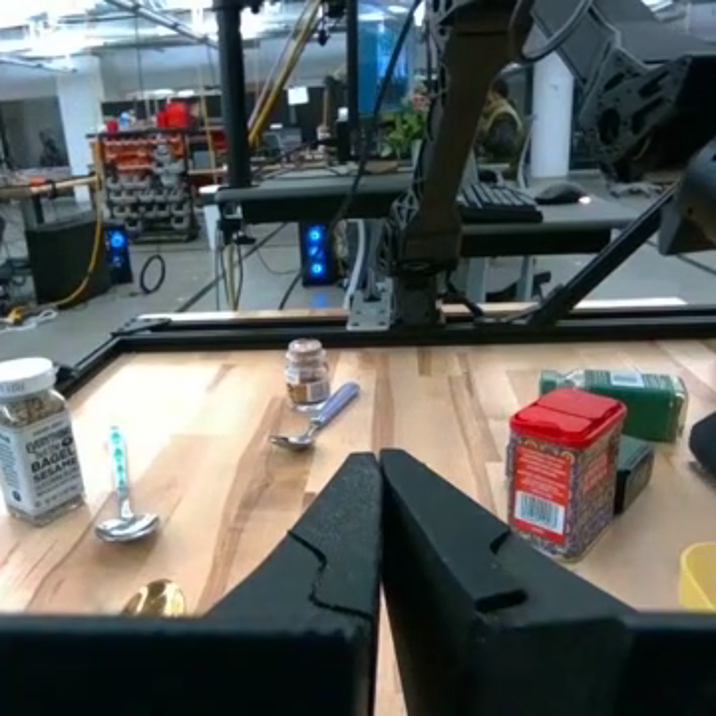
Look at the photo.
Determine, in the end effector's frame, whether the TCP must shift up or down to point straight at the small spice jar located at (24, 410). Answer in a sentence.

To aim directly at the small spice jar located at (24, 410), the end effector must shift, in its own frame, down.

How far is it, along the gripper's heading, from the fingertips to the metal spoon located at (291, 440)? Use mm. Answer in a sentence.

Along the tool axis, the metal spoon located at (291, 440) sits beyond the tool tip by 372 millimeters.

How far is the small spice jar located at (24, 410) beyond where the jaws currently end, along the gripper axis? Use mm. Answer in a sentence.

Depth-wise, along the approach, the small spice jar located at (24, 410) lies in front of the fingers by 292 millimeters.

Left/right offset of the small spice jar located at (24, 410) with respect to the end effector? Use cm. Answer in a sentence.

Laterally, the small spice jar located at (24, 410) lies away from the gripper tips by 20.4 centimeters to the left.

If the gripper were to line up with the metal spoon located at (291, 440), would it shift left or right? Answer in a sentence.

The side of the gripper that the metal spoon located at (291, 440) is on is the left.

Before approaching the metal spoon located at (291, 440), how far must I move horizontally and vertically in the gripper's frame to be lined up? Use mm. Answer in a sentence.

Aligning the claw with the metal spoon located at (291, 440) in the gripper's own frame takes 32 millimeters to the left and 180 millimeters down.

